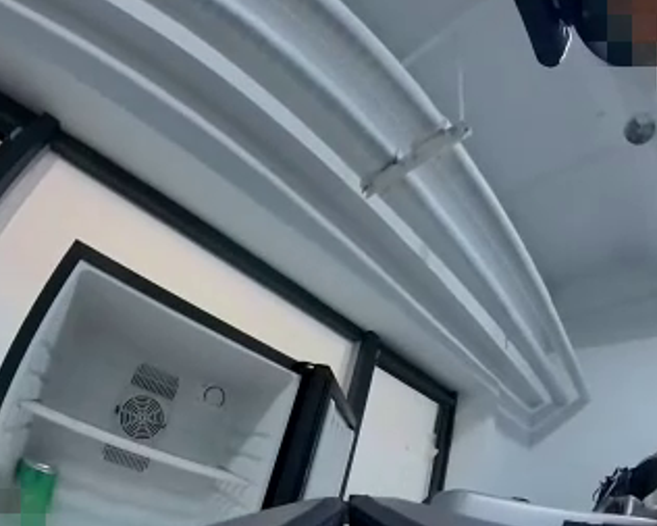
Seen from the camera, pixel (92, 493) lies at a depth of 1.2 ft.
Between pixel (595, 489) and pixel (96, 113), the distance is 11.2 ft.
The z-distance from the camera to pixel (96, 113) is 2.8 ft.
Between pixel (593, 462) and pixel (445, 161), the more distant from the lens is pixel (593, 462).
